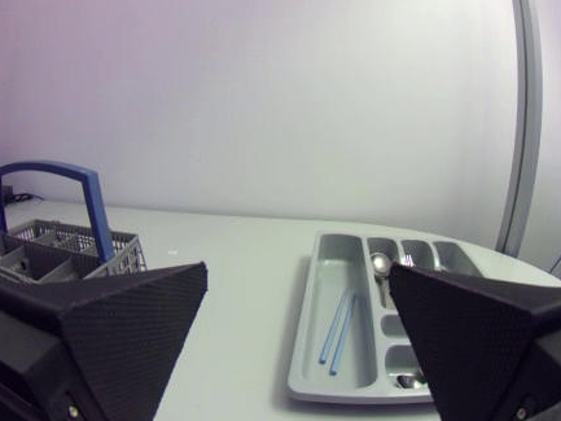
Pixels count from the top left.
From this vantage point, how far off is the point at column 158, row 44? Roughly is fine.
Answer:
700 mm
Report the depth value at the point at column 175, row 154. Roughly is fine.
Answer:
794 mm
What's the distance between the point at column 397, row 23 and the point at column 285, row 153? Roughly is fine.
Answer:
490 mm
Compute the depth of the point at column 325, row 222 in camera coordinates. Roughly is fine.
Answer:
801 mm
